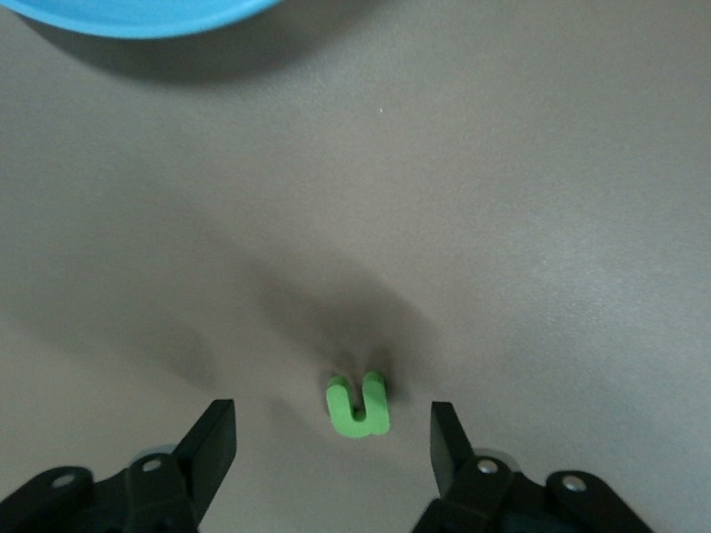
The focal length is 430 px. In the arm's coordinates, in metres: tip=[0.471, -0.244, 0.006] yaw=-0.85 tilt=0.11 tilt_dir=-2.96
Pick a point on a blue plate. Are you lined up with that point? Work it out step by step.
Blue plate: pixel (127, 19)
Spot straight below the gripper: (334, 421)
Gap right in the picture ~ -0.057 m
Gap up in the picture ~ 0.143 m
Picture right, in the arm's axes = (cos(yaw), sin(yaw)) = (cos(-0.85), sin(-0.85)) = (0.660, -0.751)
Picture up, in the arm's axes = (-sin(yaw), cos(yaw)) = (0.751, 0.660)
Move = gap right * picture right + gap up * picture up = -0.057 * (0.660, -0.751) + 0.143 * (0.751, 0.660) = (0.070, 0.137) m
Goal = tip + move = (0.471, -0.244) + (0.070, 0.137) = (0.541, -0.107) m
Distance to move = sqrt(0.070**2 + 0.137**2) = 0.154 m
Lined up (within 0.02 m)? 0.154 >= 0.02, so no
